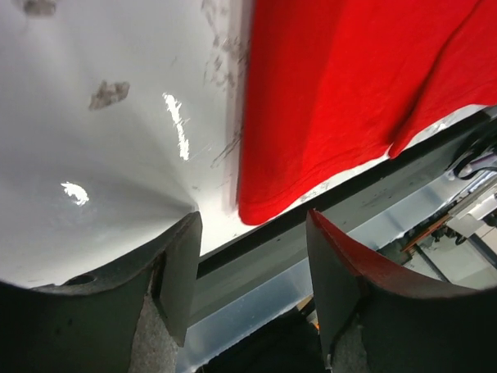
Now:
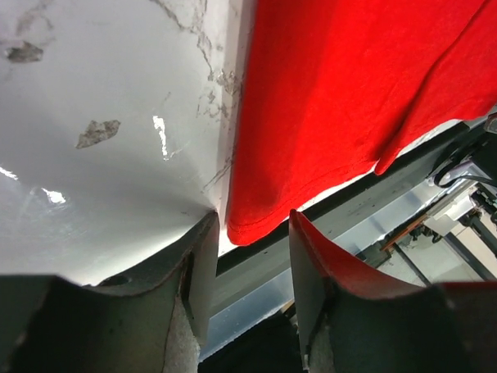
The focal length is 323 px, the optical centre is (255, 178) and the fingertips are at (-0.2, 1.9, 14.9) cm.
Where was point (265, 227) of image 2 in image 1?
[275, 207]
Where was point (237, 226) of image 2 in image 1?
[249, 204]
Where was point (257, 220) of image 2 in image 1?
[268, 198]
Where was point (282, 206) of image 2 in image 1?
[293, 186]
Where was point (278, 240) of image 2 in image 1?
[290, 228]
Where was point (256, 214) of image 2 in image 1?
[268, 192]
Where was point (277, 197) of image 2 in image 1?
[288, 175]
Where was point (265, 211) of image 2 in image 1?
[277, 190]
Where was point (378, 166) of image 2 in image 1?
[392, 150]
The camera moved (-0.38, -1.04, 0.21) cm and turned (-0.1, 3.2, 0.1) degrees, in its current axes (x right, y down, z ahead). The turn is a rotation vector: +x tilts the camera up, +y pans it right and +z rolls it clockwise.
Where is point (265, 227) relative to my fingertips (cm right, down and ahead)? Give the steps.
In image 1: (275, 207)
Lens distortion: small
Corrected for the turn = (275, 207) rotated by (0.1, -3.2, -0.1) degrees = (257, 206)
Parallax in y = 206 - 227 = -21 px
Pixels from centre = 206 - 178 = 28 px
Depth = (focal length × move down - pixels from centre × move ahead) / parallax = (323 × (-1.04) - 28 × 0.21) / (-21) = (-335.92 - 5.88) / (-21) = -341.8 / (-21) = 16.3 cm
Right of the camera = (x - centre x) × depth / focal length = (265 - 255) × 16.3 / 323 = 0.5 cm
Down from the camera = (y - centre y) × depth / focal length = (227 - 178) × 16.3 / 323 = 2.5 cm
From the fingertips = (right, down, depth) - fingertips = (0.5, 2.5, 16.3) - (-0.2, 1.9, 14.9) = (0.7, 0.6, 1.4) cm
Would the fingertips close on that exact spot? maybe
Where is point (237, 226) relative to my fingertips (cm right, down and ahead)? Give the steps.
In image 1: (249, 204)
Lens distortion: small
Corrected for the turn = (249, 204) rotated by (0.1, -3.2, -0.1) degrees = (231, 204)
Parallax in y = 204 - 226 = -22 px
Pixels from centre = 204 - 178 = 26 px
Depth = (focal length × move down - pixels from centre × move ahead) / parallax = (323 × (-1.04) - 26 × 0.21) / (-22) = (-335.92 - 5.46) / (-22) = -341.38 / (-22) = 15.5 cm
Right of the camera = (x - centre x) × depth / focal length = (237 - 255) × 15.5 / 323 = -0.9 cm
Down from the camera = (y - centre y) × depth / focal length = (226 - 178) × 15.5 / 323 = 2.3 cm
From the fingertips = (right, down, depth) - fingertips = (-0.9, 2.3, 15.5) - (-0.2, 1.9, 14.9) = (-0.7, 0.4, 0.6) cm
Would the fingertips close on that exact spot? yes
